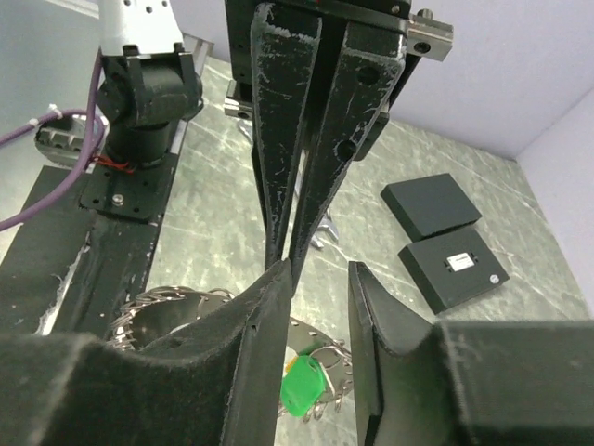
If the gripper were to line up with the green tag at [303, 389], would it shift left or right?
Left

What depth would a depth sensor at the camera report for the green tag at [303, 389]?
About 21.9 cm

